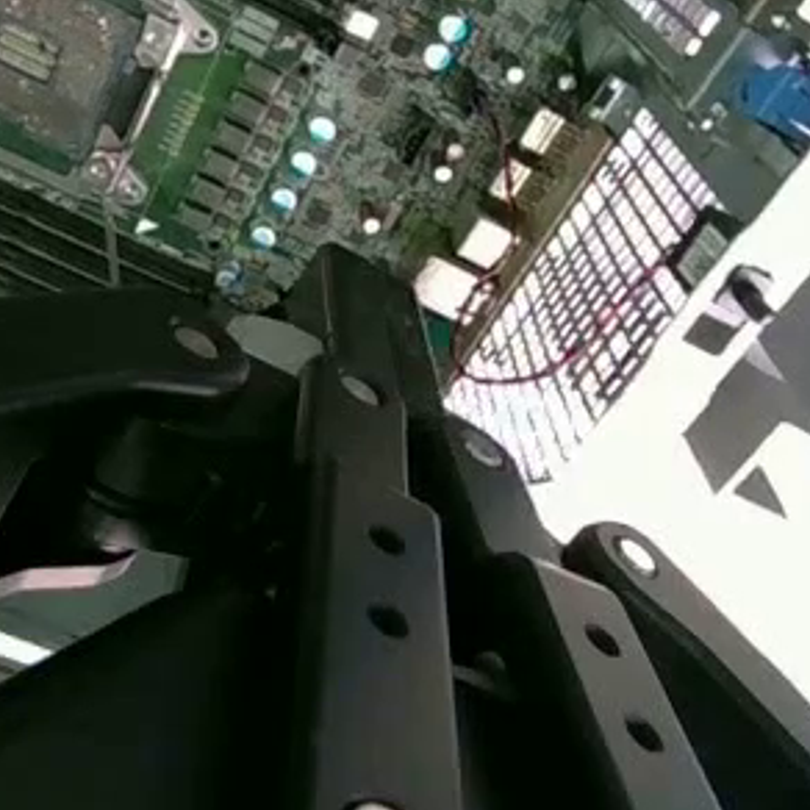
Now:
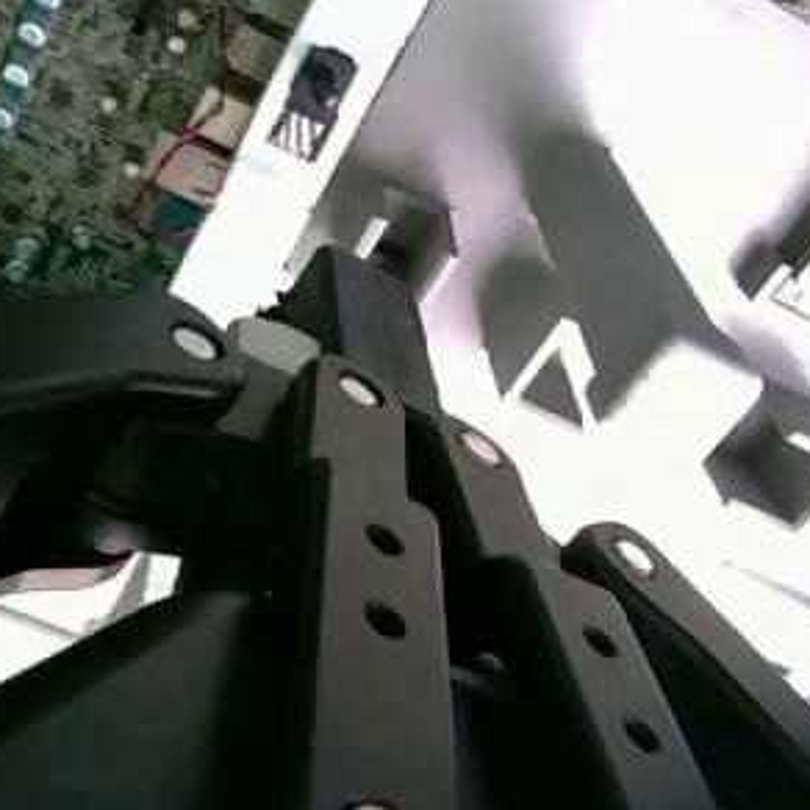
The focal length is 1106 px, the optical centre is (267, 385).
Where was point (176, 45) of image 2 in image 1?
[441, 174]
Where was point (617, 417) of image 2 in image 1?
out of view
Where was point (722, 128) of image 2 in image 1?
out of view
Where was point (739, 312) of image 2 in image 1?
out of view
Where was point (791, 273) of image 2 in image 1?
out of view
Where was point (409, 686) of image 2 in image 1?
on the gripper
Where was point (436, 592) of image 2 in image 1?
on the gripper
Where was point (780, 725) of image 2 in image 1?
on the gripper
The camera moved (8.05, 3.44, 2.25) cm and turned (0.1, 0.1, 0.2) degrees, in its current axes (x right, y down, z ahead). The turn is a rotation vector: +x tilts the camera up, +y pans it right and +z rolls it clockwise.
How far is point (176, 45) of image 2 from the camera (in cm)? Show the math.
Match in image 1: (441, 174)
Lens distortion: small
Without the rotation = (441, 174) rotated by (-0.1, -0.1, -0.2) degrees = (438, 175)
Shift in x = 438 - 176 = 262 px
Pixels from centre = 438 - 267 = 171 px
Depth = (focal length · move right - pixels from centre · move ahead) / shift = (1106 · 8.05 - 171 · 2.25) / 262 = (8903.3 - 384.75) / 262 = 8518.55 / 262 = 32.5 cm
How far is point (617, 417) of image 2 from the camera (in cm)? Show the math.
Match in image 1: out of view, so can't triangulate
Depth ≈ 25.0 cm
